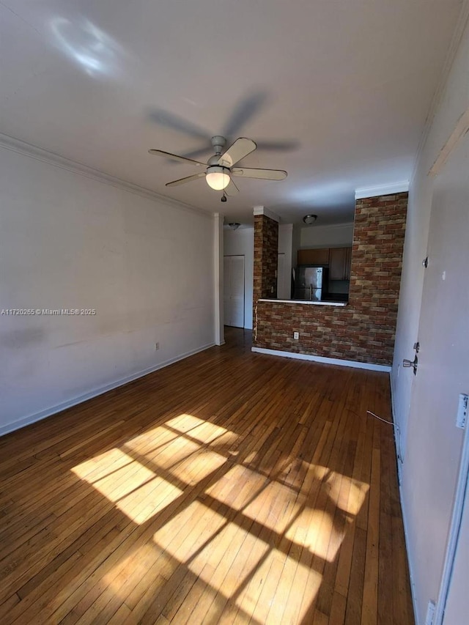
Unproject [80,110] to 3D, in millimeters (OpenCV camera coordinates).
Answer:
(-1116, -1471, 1895)

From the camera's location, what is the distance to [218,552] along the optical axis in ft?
4.57

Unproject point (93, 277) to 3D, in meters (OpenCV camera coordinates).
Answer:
(-1.65, -0.41, 3.06)

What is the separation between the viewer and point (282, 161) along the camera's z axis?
272 cm

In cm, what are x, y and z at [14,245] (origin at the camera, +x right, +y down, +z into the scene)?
(-201, -62, 238)

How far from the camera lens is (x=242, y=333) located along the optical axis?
21.5ft

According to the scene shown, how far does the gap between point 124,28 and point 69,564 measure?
8.89 feet

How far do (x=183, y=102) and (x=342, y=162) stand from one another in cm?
181

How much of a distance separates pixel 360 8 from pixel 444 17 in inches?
15.6

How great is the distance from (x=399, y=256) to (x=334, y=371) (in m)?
1.91

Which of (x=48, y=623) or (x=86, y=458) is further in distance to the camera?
(x=86, y=458)

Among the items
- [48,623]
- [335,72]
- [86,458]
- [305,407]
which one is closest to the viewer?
[48,623]

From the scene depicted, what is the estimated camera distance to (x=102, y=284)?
3.16m

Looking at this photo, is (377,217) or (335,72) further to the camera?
(377,217)

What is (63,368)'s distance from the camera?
2828 mm

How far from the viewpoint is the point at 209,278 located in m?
5.14

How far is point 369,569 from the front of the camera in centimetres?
132

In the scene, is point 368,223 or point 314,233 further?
point 314,233

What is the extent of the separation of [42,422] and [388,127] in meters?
4.12

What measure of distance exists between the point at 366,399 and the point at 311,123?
2.88m

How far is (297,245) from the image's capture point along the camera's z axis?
21.3 ft

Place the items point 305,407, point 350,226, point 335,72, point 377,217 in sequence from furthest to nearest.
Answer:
point 350,226 > point 377,217 > point 305,407 > point 335,72

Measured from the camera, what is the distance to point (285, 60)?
1.45m
